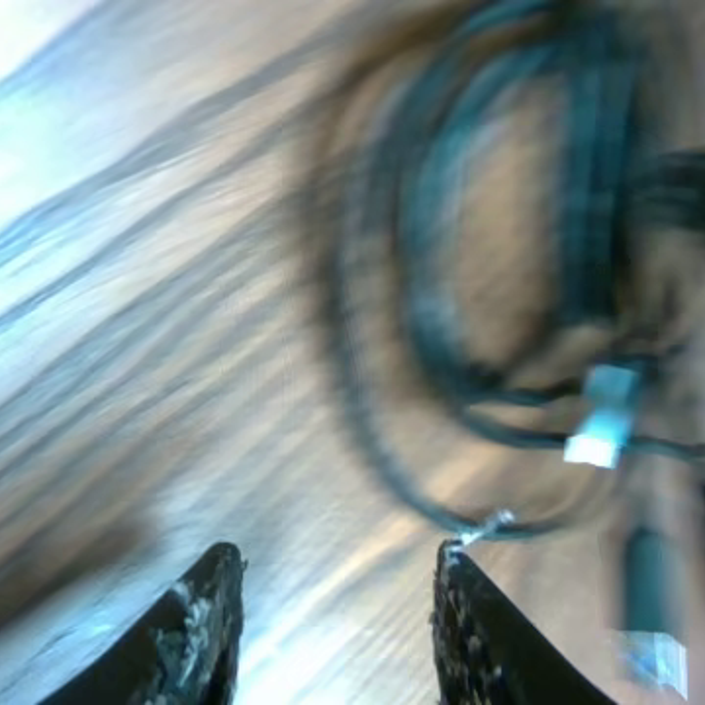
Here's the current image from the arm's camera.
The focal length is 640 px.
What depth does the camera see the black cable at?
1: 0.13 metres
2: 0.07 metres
1
